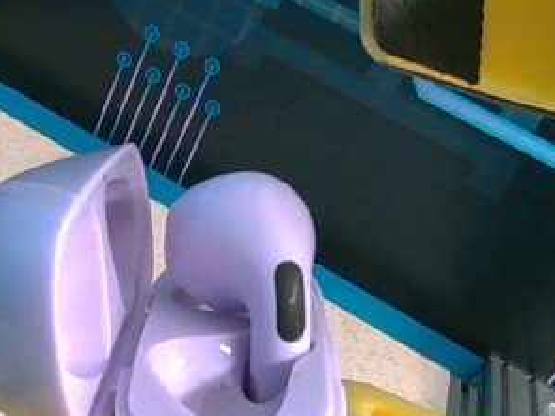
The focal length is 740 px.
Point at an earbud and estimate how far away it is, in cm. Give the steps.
Pixel: (239, 230)
Opposite edges: (200, 184), (309, 349)
Span in pixels = √((309 - 200)² + (349 - 184)²) = 198 px
Real span ≈ 2.1 cm
Distance from the camera = focal length · real span / span in pixels = 740 · 2.1 / 198 = 7.8 cm
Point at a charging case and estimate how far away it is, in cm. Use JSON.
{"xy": [63, 330], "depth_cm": 6.2}
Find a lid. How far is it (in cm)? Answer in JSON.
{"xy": [46, 264], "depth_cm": 6.1}
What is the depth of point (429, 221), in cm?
71.7
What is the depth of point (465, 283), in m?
0.722
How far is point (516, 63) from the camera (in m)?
0.102
